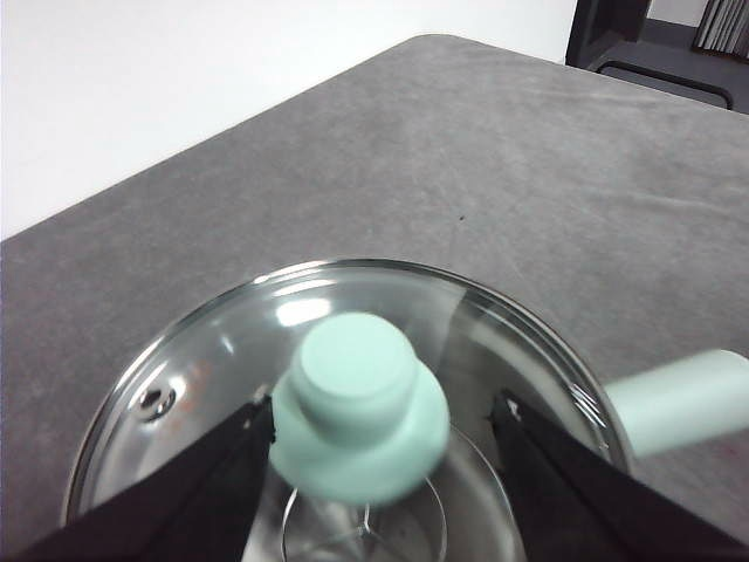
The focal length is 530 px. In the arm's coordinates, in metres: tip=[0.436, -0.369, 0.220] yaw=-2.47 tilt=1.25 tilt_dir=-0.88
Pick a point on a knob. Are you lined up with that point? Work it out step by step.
Knob: pixel (356, 404)
Where the gripper would land, going straight down: (389, 429)
Gap right in the image ≈ -0.007 m
Gap up in the image ≈ 0.003 m
Image right, in the arm's axes = (cos(yaw), sin(yaw)) = (cos(-2.47), sin(-2.47)) = (-0.783, -0.622)
Image up, in the arm's axes = (-sin(yaw), cos(yaw)) = (0.622, -0.783)
Move = gap right × image right + gap up × image up = -0.007 × (-0.783, -0.622) + 0.003 × (0.622, -0.783) = (0.007, 0.002) m
Target = tip + move = (0.436, -0.369) + (0.007, 0.002) = (0.443, -0.367) m
Distance to move = √(0.007² + 0.002²) = 0.007 m
Lined up (within 0.02 m)? 0.007 < 0.02, so yes
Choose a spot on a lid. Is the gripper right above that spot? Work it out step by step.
Lid: pixel (234, 351)
Where the gripper would land, going straight down: (389, 429)
Gap right in the image ≈ -0.059 m
Gap up in the image ≈ 0.061 m
Image right, in the arm's axes = (cos(yaw), sin(yaw)) = (cos(-2.47), sin(-2.47)) = (-0.783, -0.622)
Image up, in the arm's axes = (-sin(yaw), cos(yaw)) = (0.622, -0.783)
Move = gap right × image right + gap up × image up = -0.059 × (-0.783, -0.622) + 0.061 × (0.622, -0.783) = (0.084, -0.011) m
Target = tip + move = (0.436, -0.369) + (0.084, -0.011) = (0.520, -0.380) m
Distance to move = √(0.084² + (-0.011)²) = 0.085 m
Lined up (within 0.02 m)? 0.085 ≥ 0.02, so no
